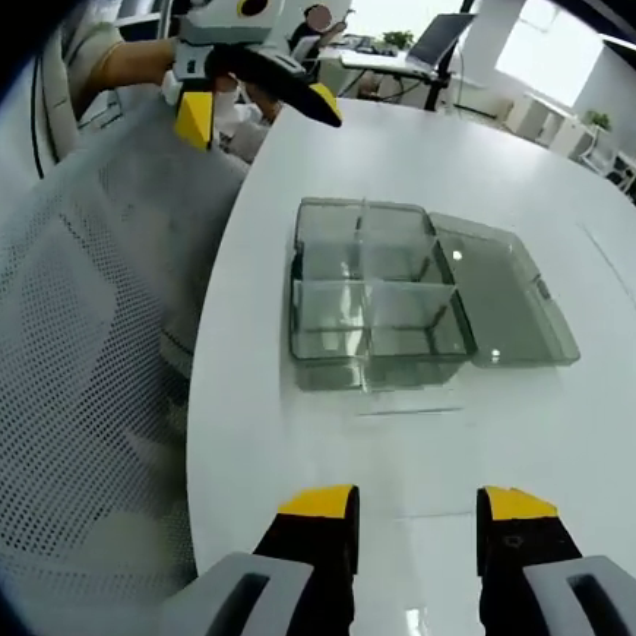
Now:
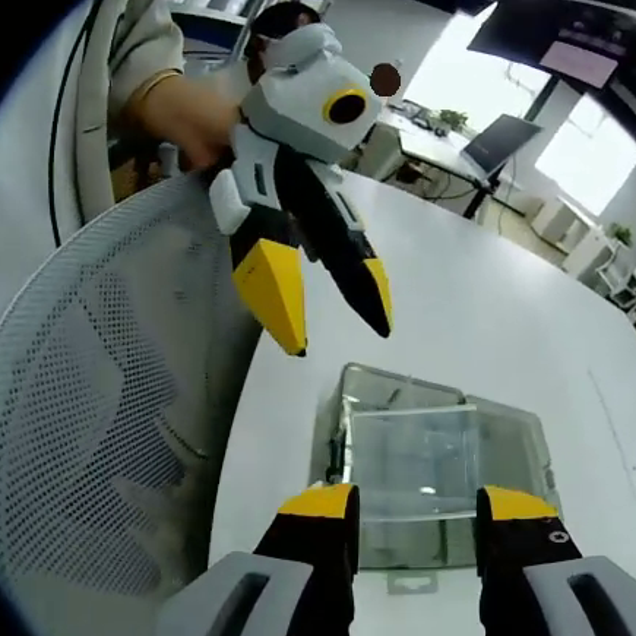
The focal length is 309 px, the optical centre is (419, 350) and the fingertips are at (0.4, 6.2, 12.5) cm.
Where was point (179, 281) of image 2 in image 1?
[155, 197]
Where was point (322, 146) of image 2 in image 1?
[248, 33]
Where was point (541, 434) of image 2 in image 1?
[526, 253]
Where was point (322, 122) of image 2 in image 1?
[239, 17]
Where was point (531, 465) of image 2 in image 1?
[519, 277]
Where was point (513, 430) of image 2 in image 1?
[493, 248]
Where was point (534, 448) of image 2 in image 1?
[520, 265]
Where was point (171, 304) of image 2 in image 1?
[151, 218]
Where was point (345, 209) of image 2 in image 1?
[285, 63]
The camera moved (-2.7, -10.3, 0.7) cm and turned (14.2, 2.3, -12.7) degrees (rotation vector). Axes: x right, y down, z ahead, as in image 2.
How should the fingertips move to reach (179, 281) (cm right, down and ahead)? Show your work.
In image 1: (155, 197)
Lens distortion: too large to triangulate
Depth by eye ~ 18.7 cm
Right of the camera ~ -19.1 cm
Down from the camera ~ -5.5 cm
From the fingertips = (right, down, depth) - fingertips = (-19.1, -5.5, 18.7) - (0.4, 6.2, 12.5) = (-19.5, -11.7, 6.2) cm
Between the fingers? no
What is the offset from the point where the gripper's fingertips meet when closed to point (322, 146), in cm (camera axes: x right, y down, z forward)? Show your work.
In image 1: (248, 33)
Lens distortion: too large to triangulate
Depth by eye ~ 15.8 cm
Right of the camera ~ -6.1 cm
Down from the camera ~ -12.9 cm
From the fingertips = (right, down, depth) - fingertips = (-6.1, -12.9, 15.8) - (0.4, 6.2, 12.5) = (-6.5, -19.1, 3.3) cm
Between the fingers? no
